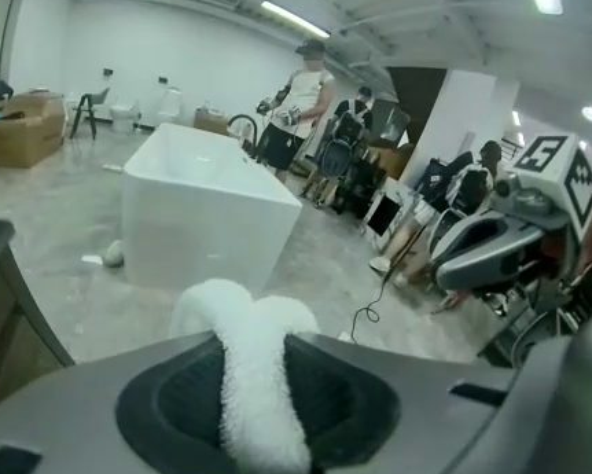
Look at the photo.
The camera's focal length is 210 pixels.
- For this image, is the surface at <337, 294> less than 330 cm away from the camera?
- yes
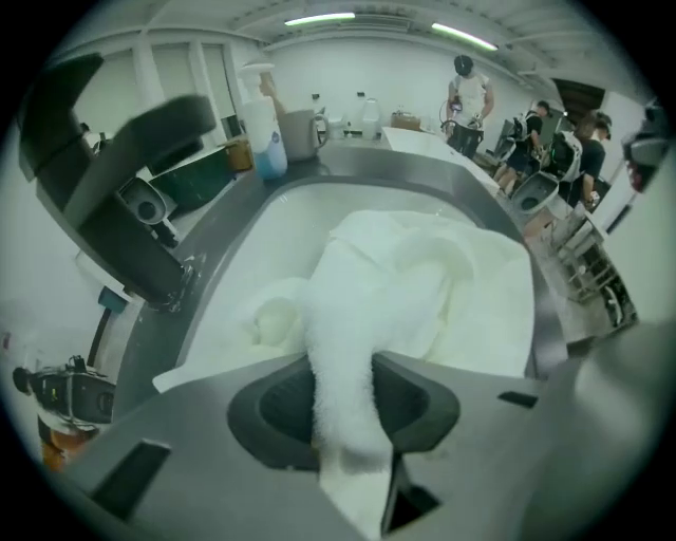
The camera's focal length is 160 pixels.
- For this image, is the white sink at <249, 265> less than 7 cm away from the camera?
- no
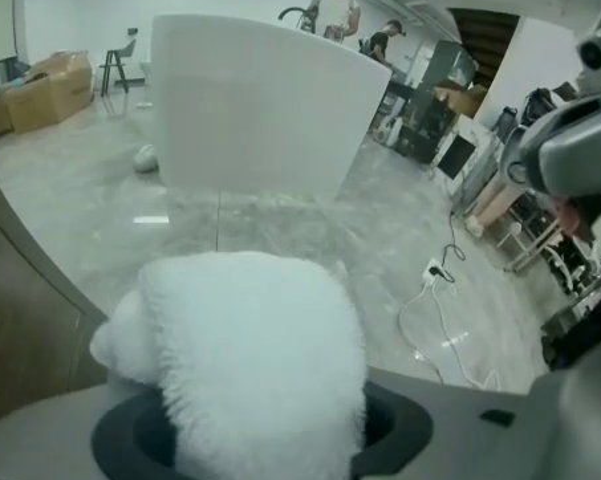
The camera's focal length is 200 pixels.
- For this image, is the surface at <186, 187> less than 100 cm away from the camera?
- yes
